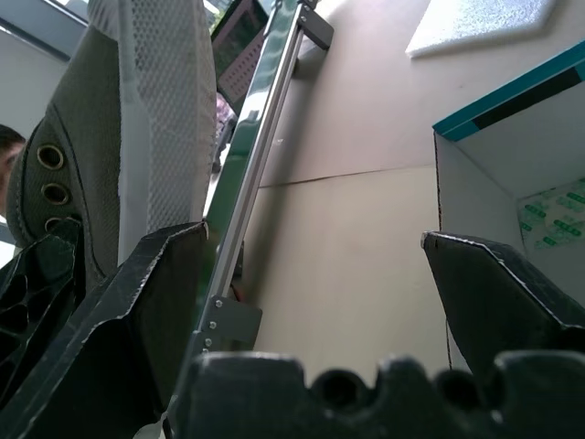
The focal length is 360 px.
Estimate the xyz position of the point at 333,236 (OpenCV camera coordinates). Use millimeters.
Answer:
(44, 16, 356)

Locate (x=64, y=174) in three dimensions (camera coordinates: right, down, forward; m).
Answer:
(-0.069, -0.014, 0.110)

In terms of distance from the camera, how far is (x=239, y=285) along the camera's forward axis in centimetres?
44.1

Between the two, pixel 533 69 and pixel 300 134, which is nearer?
pixel 533 69

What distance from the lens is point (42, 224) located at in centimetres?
11.4

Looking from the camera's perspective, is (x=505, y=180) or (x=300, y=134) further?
(x=300, y=134)

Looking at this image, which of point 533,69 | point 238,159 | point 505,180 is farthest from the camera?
point 238,159

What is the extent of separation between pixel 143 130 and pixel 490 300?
0.088 m

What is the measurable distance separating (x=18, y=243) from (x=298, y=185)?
13.83 inches

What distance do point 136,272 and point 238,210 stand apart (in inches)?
12.71

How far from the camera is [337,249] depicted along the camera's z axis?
342 millimetres

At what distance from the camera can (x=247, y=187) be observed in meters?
0.401

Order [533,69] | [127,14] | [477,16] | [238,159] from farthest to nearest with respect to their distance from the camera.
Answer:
[238,159]
[477,16]
[533,69]
[127,14]

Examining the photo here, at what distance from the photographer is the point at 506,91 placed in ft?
0.527

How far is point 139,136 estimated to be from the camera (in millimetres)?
91

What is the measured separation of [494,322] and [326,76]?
0.495 meters

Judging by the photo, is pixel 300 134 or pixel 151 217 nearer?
pixel 151 217

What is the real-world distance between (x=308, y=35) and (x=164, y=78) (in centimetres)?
48.8

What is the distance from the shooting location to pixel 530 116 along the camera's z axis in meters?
0.170

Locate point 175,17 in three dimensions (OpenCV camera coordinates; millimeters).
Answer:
(-28, -51, 90)

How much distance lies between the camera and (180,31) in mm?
91

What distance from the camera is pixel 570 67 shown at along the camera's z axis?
0.146 m

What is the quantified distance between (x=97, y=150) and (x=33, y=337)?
54mm
